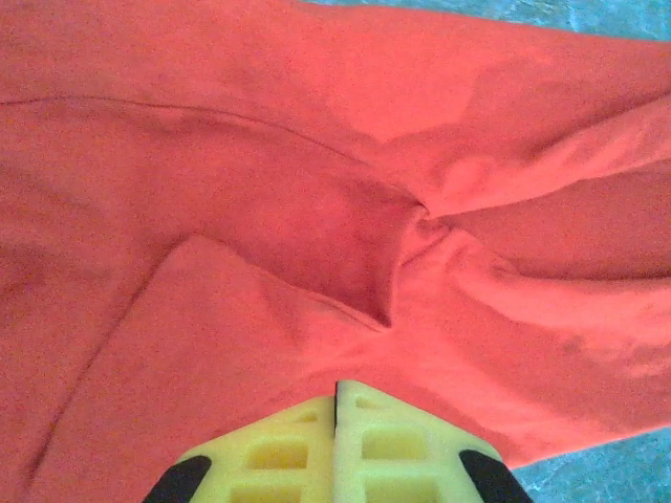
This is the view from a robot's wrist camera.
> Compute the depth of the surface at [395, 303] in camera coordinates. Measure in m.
Approx. 0.187 meters.
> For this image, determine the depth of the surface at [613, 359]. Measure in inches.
Approx. 9.8 inches.
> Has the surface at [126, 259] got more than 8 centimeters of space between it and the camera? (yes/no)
Yes.
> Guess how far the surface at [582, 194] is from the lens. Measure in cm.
Approx. 23.1 centimeters.
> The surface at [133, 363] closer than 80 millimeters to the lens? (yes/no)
No.
